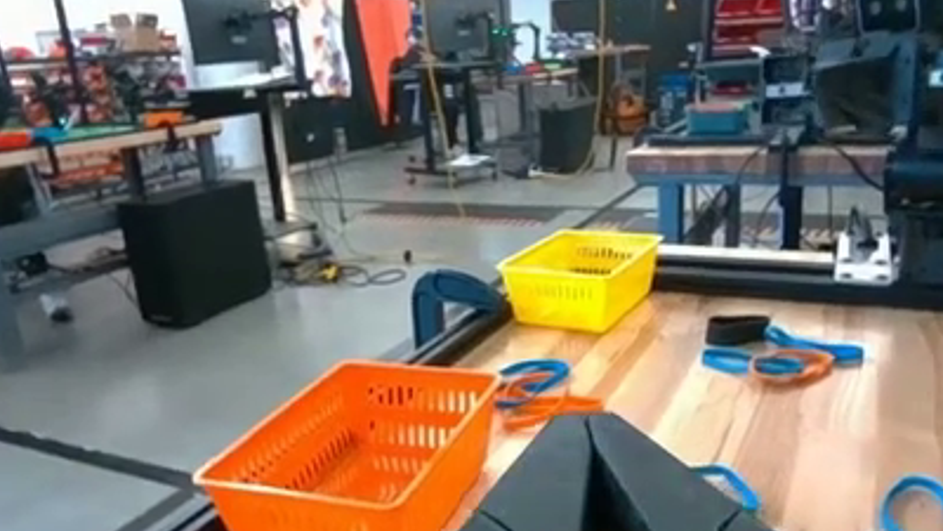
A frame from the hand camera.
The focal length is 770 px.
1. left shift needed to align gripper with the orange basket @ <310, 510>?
yes
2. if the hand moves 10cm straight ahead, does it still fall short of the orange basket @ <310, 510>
yes
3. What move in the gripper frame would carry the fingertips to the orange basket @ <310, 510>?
left by 11.1cm, down by 15.5cm and forward by 21.3cm
